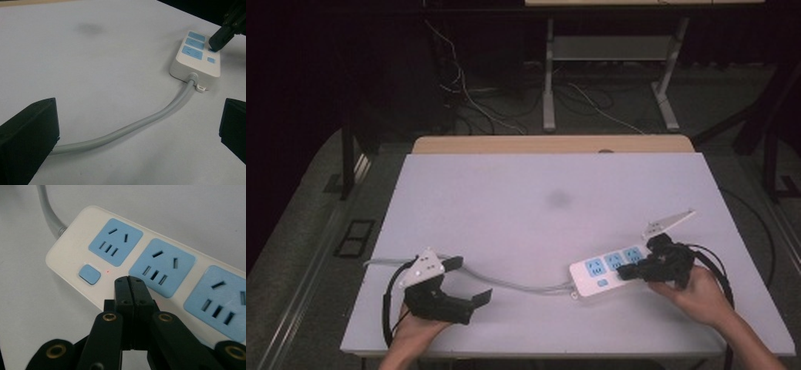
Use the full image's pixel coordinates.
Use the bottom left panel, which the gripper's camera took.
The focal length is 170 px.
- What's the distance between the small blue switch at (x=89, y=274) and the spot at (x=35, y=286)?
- Straight line: 8.2 centimeters.
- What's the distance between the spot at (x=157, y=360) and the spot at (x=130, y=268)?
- Straight line: 6.8 centimeters.
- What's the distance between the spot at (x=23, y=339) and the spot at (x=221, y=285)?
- Straight line: 17.1 centimeters.
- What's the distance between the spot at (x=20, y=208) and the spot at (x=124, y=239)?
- Straight line: 18.8 centimeters.
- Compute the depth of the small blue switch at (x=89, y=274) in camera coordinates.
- Maybe 12.7 centimeters.
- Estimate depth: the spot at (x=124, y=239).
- Around 13.0 centimeters.
